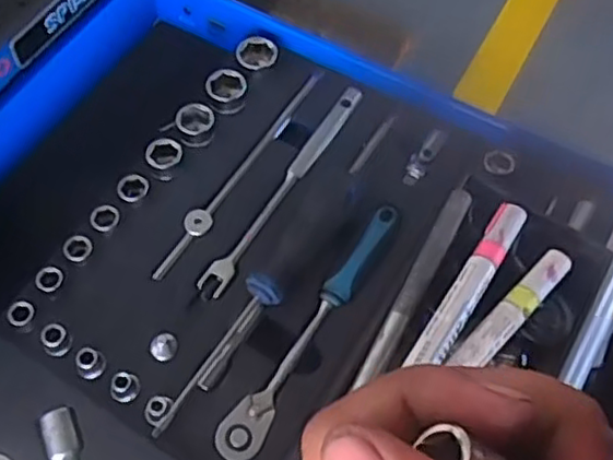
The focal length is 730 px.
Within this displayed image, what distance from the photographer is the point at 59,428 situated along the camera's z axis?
1.292 feet

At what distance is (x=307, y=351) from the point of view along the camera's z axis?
1.420 feet

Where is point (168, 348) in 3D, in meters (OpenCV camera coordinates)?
(-0.081, 0.069, 0.423)

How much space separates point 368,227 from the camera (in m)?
0.468

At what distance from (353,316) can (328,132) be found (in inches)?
5.17

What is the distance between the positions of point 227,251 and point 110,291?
7.6 centimetres

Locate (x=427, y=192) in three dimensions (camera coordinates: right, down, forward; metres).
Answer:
(0.080, -0.025, 0.492)

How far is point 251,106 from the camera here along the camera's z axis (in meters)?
0.516

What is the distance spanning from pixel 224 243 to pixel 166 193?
0.052 meters

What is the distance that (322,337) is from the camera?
1.438 feet

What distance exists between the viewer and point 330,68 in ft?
1.736

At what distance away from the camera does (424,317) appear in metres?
0.391

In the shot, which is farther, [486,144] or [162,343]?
[486,144]

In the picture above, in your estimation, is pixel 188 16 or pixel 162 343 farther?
pixel 188 16

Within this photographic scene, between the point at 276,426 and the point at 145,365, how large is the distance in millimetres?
84

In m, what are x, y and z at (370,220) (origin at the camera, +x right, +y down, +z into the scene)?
(0.041, -0.006, 0.475)

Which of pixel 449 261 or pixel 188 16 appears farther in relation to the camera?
pixel 188 16

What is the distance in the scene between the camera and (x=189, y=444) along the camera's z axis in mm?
396

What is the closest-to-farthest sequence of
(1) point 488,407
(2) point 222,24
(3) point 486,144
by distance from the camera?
(1) point 488,407, (3) point 486,144, (2) point 222,24

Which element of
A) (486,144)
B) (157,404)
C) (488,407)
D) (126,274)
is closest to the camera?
(488,407)

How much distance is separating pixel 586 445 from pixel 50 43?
0.431m

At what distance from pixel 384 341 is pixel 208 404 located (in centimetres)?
11.1

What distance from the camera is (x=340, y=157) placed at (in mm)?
494
